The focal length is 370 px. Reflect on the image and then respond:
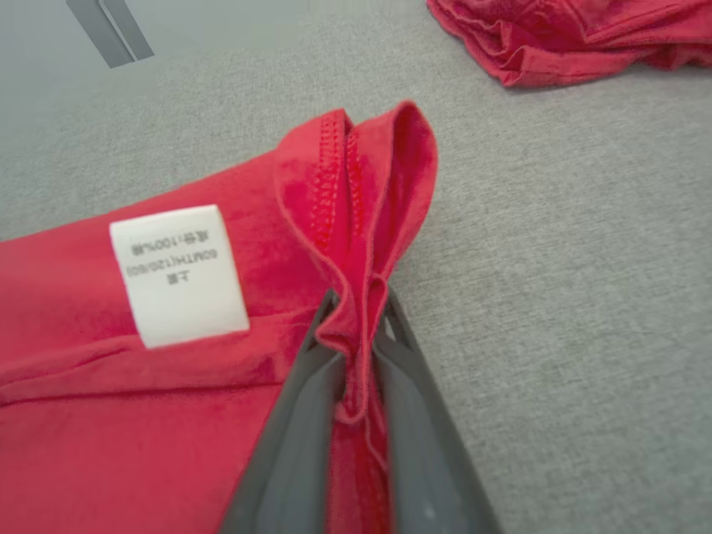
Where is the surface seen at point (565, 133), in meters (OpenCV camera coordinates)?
(0.091, -0.058, 0.160)

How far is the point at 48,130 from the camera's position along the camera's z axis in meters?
0.231

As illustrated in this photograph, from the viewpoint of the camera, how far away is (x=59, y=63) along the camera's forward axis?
0.551 metres

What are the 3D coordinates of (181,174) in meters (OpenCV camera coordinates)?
(-0.087, -0.046, 0.178)

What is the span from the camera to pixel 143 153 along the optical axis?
0.637 feet

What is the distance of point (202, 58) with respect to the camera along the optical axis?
0.266m

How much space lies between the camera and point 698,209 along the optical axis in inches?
5.18

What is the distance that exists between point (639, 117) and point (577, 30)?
0.049 metres

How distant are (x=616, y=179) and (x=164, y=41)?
665 millimetres

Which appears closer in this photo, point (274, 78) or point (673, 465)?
point (673, 465)

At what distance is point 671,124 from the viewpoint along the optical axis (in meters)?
0.157

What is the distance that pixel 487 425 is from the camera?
4.04 inches

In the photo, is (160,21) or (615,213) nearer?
(615,213)

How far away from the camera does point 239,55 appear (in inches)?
10.04

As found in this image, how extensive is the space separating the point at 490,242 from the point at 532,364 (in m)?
0.044

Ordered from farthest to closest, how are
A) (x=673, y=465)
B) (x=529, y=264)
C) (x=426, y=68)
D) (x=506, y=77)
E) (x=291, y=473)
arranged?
(x=426, y=68)
(x=506, y=77)
(x=529, y=264)
(x=673, y=465)
(x=291, y=473)

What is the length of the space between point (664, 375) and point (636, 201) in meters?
0.066

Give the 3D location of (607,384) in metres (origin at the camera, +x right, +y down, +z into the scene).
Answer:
(0.071, 0.033, 0.104)

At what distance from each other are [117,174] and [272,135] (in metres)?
0.084

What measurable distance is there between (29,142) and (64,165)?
58mm

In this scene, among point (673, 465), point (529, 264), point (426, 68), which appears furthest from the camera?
point (426, 68)

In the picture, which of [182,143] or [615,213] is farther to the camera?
[182,143]

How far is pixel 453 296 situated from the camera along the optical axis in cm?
12.4
